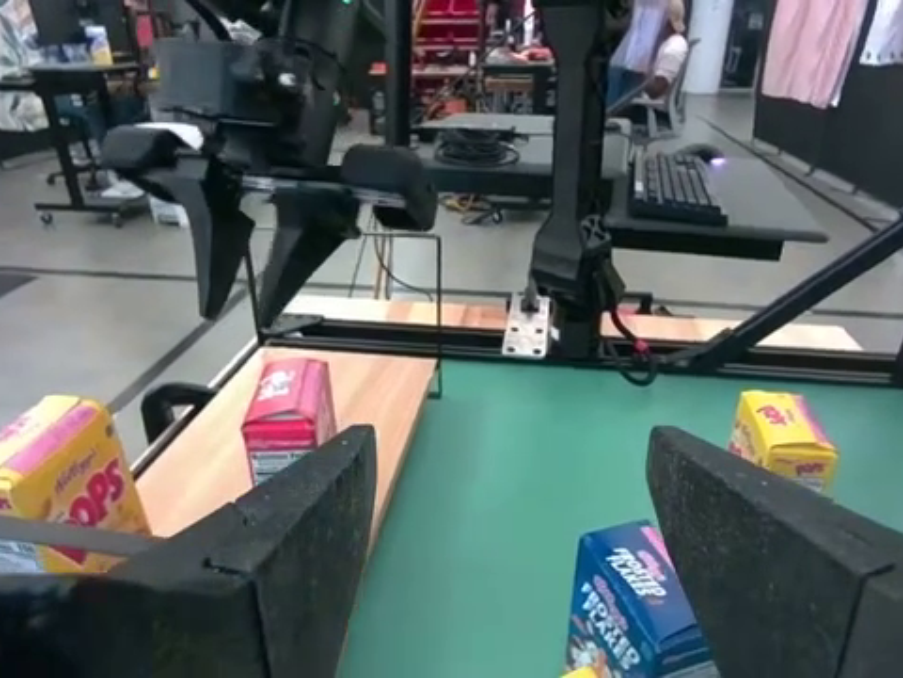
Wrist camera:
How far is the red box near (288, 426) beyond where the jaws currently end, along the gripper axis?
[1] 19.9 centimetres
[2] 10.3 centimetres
[1]

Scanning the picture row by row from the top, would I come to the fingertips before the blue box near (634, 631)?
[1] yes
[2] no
[1]

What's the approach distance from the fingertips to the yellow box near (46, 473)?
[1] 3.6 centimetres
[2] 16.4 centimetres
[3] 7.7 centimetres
[2]

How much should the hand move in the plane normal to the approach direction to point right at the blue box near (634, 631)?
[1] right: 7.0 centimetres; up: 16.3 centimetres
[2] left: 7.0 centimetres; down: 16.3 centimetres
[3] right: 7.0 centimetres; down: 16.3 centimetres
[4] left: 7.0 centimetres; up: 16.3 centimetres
[3]

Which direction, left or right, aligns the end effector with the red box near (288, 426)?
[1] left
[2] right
[1]

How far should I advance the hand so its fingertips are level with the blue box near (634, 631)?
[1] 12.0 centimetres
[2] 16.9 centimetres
[1]

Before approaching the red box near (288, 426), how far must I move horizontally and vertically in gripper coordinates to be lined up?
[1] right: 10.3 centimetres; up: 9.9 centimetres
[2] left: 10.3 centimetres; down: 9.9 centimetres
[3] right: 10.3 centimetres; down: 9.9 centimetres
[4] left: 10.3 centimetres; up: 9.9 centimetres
[2]

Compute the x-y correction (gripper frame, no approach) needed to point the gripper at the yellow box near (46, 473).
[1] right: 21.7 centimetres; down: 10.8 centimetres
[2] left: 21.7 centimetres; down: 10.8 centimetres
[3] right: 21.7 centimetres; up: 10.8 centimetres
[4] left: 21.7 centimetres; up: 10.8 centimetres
[2]

